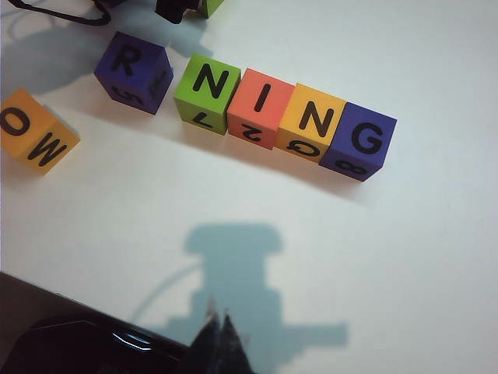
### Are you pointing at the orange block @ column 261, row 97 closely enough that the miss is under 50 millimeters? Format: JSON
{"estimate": true}

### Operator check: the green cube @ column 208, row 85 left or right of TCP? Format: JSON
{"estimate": "left"}

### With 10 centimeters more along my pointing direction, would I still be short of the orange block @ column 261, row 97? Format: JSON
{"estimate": true}

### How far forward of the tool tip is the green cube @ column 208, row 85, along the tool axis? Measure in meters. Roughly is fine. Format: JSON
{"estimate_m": 0.28}

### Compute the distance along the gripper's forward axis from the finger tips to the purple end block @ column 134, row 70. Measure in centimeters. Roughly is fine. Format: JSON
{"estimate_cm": 28}

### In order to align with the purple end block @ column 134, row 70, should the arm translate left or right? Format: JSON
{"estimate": "left"}

